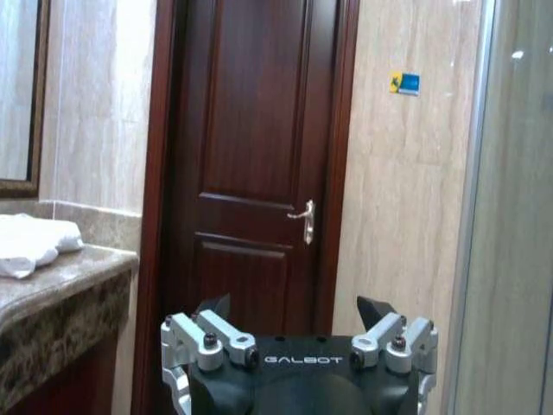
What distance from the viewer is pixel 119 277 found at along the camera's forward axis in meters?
1.078

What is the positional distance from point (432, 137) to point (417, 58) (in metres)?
0.256

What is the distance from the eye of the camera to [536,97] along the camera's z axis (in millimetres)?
974

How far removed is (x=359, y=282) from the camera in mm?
1182

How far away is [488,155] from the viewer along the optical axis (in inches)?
45.47

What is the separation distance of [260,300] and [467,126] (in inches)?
41.59

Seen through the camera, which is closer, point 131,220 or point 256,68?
point 131,220

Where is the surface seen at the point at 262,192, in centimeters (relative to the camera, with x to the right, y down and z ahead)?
(-7.7, -6.1, 128.2)

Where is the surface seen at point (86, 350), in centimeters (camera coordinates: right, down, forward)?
(-68.9, 37.7, 100.7)

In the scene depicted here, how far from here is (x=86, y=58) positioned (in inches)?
46.31

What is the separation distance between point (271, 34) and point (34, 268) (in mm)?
1088

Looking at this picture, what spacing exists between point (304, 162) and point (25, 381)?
3.498 feet

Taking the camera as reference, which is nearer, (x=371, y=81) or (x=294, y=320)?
(x=371, y=81)

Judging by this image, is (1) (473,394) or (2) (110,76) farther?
(2) (110,76)

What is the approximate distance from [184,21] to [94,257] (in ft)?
2.695

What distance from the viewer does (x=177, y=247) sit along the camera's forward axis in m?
1.279

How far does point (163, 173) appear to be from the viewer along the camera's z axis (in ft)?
3.878

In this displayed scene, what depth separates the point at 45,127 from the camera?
3.734 ft

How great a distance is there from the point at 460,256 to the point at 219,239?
1040 millimetres

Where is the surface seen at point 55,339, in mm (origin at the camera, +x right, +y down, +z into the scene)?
(-640, 278, 807)

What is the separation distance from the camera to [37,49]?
3.415 ft
